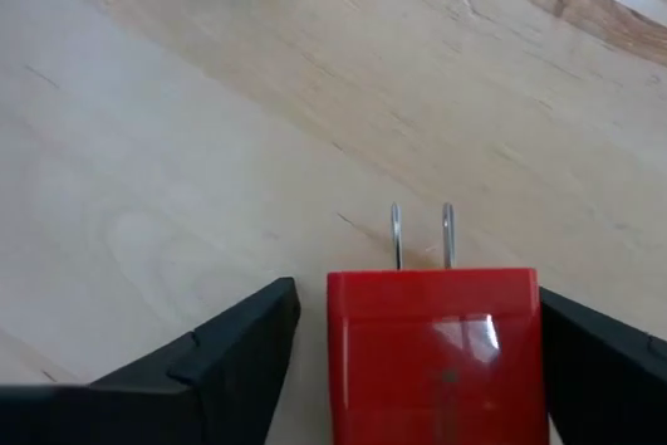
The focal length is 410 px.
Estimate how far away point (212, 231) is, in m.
0.076
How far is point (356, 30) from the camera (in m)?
0.085
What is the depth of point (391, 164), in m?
0.079
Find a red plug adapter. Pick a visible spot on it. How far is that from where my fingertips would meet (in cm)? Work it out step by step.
Where the fingertips would meet: at (402, 300), depth: about 11.0 cm
Red plug adapter: at (435, 346), depth: about 6.7 cm
Forward = object depth - fingertip depth = 6.7 - 11.0 = -4.3 cm
Right of the fingertips: about 0.2 cm
Down from the fingertips: about 0.0 cm
Straight-line distance = sqrt(forward^2 + right^2 + down^2) = sqrt((-4.3)^2 + 0.2^2 + 0.0^2) = 4.3 cm
